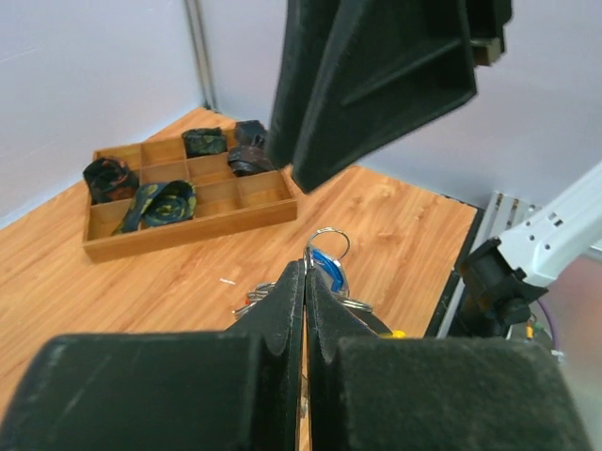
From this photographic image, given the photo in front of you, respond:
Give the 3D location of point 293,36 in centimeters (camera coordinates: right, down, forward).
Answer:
(-0.6, -8.1, 15.3)

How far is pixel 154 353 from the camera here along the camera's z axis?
0.110 feet

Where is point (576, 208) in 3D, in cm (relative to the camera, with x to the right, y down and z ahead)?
(27.6, -2.1, 37.2)

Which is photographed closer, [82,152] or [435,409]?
[435,409]

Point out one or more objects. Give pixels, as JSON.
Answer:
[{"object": "blue-headed key", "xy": [326, 264]}]

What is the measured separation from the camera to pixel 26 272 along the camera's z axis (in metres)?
0.58

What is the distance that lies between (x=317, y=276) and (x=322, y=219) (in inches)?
21.39

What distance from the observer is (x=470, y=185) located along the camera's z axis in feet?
2.46

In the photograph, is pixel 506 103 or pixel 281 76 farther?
pixel 506 103

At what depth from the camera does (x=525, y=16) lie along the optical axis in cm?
53.6

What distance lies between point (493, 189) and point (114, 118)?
2.603ft

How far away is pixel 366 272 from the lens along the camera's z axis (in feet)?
1.94

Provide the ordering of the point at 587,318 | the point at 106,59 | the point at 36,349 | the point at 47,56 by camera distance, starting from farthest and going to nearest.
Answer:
1. the point at 106,59
2. the point at 47,56
3. the point at 587,318
4. the point at 36,349

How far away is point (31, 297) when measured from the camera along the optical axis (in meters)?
0.55

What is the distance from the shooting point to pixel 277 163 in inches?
6.60

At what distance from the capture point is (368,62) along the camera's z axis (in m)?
0.13

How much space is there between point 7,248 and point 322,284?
709 mm

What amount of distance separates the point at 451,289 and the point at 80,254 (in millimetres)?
607
